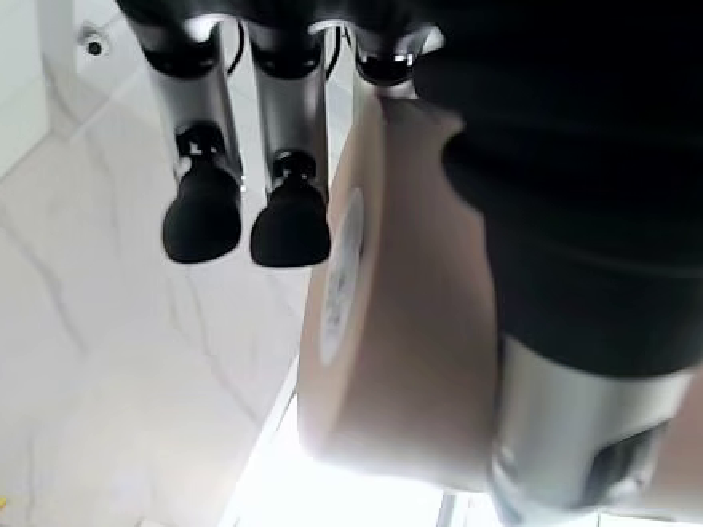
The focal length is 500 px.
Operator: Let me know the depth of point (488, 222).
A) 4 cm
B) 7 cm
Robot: B)
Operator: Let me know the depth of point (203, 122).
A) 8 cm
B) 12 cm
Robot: B)
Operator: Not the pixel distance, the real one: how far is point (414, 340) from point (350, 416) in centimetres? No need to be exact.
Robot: 2 cm
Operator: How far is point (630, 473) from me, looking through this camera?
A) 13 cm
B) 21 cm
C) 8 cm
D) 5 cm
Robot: C)
